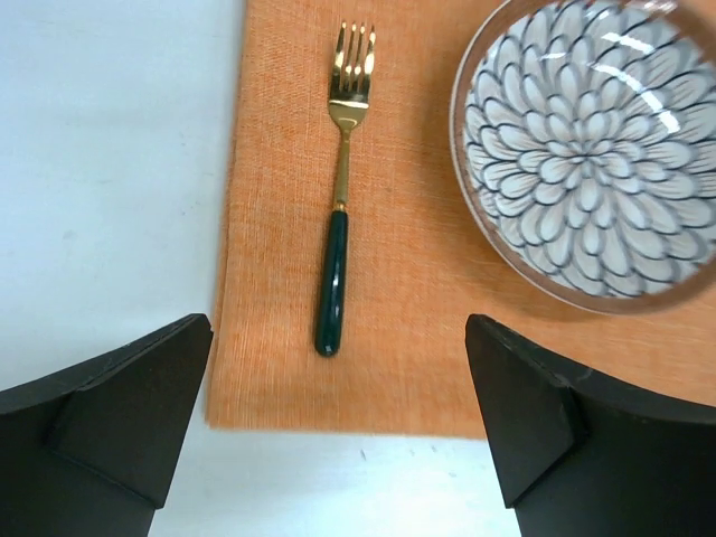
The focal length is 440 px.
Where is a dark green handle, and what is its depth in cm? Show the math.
Pixel: (329, 319)
Endpoints: (326, 356), (339, 210)
Size in pixels = √((339 - 326)² + (356 - 210)²) = 147 px
Physical size ≈ 8.2 cm
Depth = focal length × physical size / size in pixels = 440 × 8.2 / 147 = 24.5 cm
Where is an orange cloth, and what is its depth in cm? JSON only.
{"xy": [423, 269], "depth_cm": 26.3}
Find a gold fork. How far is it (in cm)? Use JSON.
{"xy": [351, 69], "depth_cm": 25.8}
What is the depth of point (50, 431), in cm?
7.1
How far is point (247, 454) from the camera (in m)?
0.248
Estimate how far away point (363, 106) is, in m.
0.258
